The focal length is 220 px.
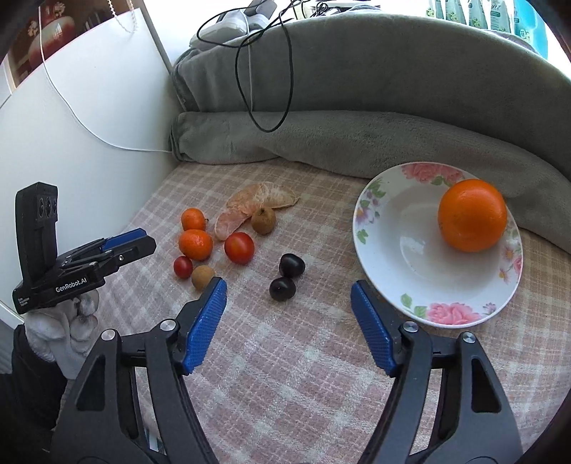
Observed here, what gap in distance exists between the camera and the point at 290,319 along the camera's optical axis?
0.588 ft

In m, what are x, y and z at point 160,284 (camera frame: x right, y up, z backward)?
(-0.157, -0.073, -0.233)

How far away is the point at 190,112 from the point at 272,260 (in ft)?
1.170

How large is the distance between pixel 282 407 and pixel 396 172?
247 mm

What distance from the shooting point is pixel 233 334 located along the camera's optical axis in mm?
179

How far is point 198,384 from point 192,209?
0.206 meters

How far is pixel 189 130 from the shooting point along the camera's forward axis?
376mm

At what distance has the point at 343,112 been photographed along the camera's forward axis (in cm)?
24.0

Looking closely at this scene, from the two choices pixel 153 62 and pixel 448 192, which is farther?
pixel 153 62

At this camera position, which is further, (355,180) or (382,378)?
(355,180)

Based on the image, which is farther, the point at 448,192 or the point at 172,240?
the point at 172,240

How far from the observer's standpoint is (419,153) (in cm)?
20.3

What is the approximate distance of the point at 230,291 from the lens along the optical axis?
21.1 cm

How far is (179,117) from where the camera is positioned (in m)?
0.371

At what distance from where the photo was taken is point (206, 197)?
318 mm

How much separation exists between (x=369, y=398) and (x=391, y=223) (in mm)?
157

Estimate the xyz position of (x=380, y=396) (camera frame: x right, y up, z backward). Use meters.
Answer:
(0.070, -0.128, -0.117)

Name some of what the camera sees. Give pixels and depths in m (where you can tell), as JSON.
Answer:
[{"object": "white wall", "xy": [100, 118]}, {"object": "floral bowl", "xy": [375, 221], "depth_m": 0.191}]
